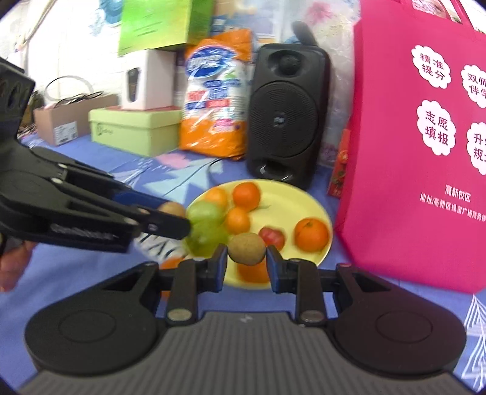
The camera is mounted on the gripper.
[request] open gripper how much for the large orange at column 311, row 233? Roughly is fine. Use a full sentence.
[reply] In reality, the large orange at column 311, row 233 is 0.04 meters wide.
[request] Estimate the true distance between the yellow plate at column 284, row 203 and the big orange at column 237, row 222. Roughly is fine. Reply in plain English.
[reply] Straight-line distance, the yellow plate at column 284, row 203 to the big orange at column 237, row 222: 0.09 meters.
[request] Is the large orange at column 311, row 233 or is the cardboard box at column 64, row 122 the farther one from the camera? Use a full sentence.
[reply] Depth comparison of the large orange at column 311, row 233 and the cardboard box at column 64, row 122: the farther is the cardboard box.
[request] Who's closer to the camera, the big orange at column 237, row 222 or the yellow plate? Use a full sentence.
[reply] Comparing how far the big orange at column 237, row 222 and the yellow plate are from the camera, the nearer is the big orange.
